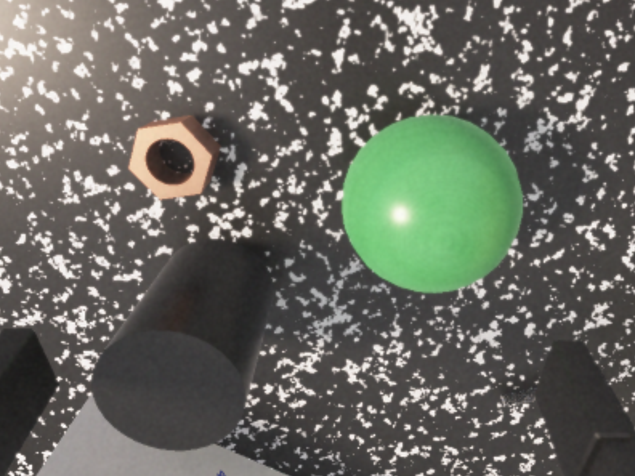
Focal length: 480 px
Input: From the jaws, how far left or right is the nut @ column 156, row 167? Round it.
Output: Laterally, the nut @ column 156, row 167 lies away from the gripper tips by 4 cm to the left.
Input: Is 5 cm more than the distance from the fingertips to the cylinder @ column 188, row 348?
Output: yes
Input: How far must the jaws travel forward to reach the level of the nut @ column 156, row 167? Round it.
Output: Measured along the approach axis, the fingertips are short of the nut @ column 156, row 167 by 5 cm.
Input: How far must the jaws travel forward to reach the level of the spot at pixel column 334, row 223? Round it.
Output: The spot at pixel column 334, row 223 lies ahead of the gripper tips, along the gripper axis, by 5 cm.
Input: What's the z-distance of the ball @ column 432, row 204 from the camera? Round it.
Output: The distance from the camera to the ball @ column 432, row 204 comes out to 10 cm.
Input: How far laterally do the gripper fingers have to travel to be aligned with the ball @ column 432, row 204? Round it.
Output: The sideways correction needed to align the end effector with the ball @ column 432, row 204 is 3 cm to the right.
